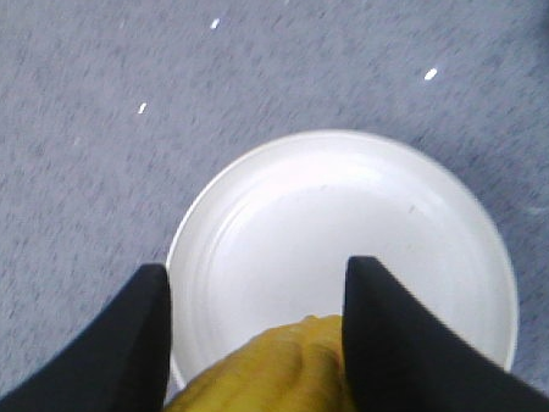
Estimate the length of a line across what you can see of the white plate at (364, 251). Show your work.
True span ~ 19.1 cm
Edges: (167, 263), (502, 244)
Apparent span = sqrt((502 - 167)**2 + (263 - 244)**2) = 336 px
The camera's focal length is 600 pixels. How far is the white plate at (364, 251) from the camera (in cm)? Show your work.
Distance = focal length * true span / apparent span = 600 * 19.1 / 336 = 34.1 cm
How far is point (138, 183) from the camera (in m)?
0.414
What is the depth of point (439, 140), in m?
0.385
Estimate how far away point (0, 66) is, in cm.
47.3
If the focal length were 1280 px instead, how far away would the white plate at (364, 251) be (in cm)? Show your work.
Distance = focal length * true span / apparent span = 1280 * 19.1 / 336 = 72.8 cm
